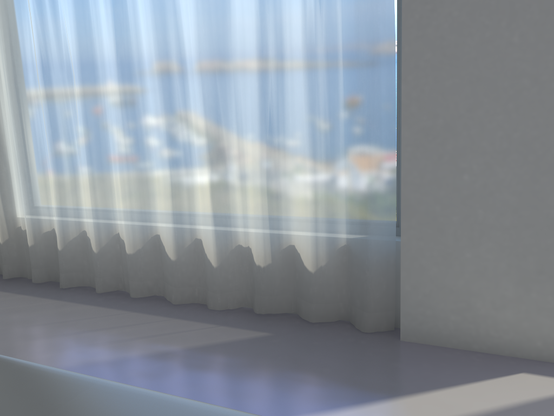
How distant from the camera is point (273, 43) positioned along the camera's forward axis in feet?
8.50

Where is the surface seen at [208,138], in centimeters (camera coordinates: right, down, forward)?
(-40, -40, 281)

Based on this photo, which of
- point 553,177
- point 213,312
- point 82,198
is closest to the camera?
point 553,177

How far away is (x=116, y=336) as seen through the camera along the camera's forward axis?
8.97ft

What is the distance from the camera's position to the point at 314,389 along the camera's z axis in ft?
6.94

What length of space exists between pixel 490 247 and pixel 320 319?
101 cm

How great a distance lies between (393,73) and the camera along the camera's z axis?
7.84 ft

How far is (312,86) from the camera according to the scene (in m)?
2.52

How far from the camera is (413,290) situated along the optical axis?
96.6 inches

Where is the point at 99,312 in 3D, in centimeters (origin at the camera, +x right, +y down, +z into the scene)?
(-114, 67, 308)

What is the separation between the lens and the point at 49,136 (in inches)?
131

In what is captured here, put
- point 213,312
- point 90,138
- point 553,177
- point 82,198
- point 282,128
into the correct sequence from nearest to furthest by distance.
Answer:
point 553,177
point 282,128
point 213,312
point 90,138
point 82,198

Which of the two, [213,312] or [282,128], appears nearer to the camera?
[282,128]

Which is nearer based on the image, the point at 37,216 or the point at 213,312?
the point at 213,312

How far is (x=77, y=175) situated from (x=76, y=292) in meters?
0.85

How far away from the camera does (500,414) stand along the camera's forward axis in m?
1.88

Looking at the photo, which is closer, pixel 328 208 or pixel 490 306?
pixel 490 306

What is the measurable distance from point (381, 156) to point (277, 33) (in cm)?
87

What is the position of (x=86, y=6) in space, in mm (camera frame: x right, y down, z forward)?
(-1214, -1283, 3062)

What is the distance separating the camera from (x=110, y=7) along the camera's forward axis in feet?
9.63

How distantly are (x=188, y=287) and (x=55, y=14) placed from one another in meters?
2.01

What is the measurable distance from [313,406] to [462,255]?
1.01m

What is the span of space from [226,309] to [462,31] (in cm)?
205
